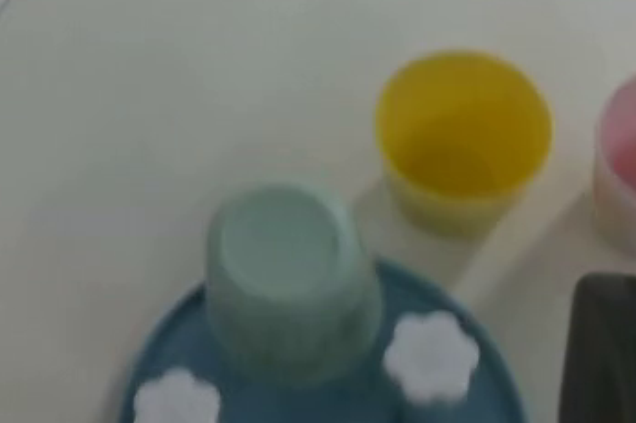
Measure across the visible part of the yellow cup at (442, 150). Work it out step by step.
Actual span ~ 8.2 cm
Edges: (399, 200), (516, 69)
Span in pixels = sqrt((516 - 399)**2 + (200 - 69)**2) = 176 px
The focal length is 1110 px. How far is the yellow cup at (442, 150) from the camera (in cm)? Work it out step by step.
Distance from the camera = focal length * actual span / span in pixels = 1110 * 8.2 / 176 = 51.7 cm
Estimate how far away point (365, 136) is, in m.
0.601
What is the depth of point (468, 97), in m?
0.532
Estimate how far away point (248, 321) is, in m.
0.438
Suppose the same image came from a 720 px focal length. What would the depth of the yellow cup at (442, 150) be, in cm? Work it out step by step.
Distance from the camera = focal length * actual span / span in pixels = 720 * 8.2 / 176 = 33.5 cm
